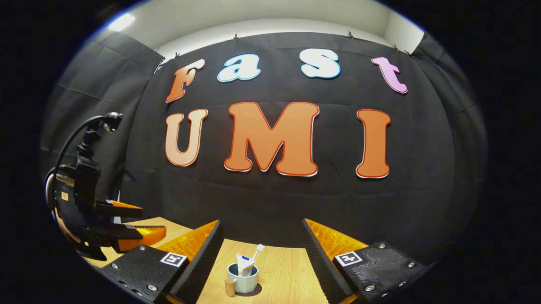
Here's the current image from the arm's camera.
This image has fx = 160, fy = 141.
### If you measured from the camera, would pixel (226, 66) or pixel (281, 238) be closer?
pixel (281, 238)

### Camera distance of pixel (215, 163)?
53.6 cm

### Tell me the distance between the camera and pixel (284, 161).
47.7 cm

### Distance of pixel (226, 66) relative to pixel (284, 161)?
59.7 cm

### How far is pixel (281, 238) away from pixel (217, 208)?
28.1 cm

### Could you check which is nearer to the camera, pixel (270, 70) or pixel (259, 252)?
pixel (259, 252)

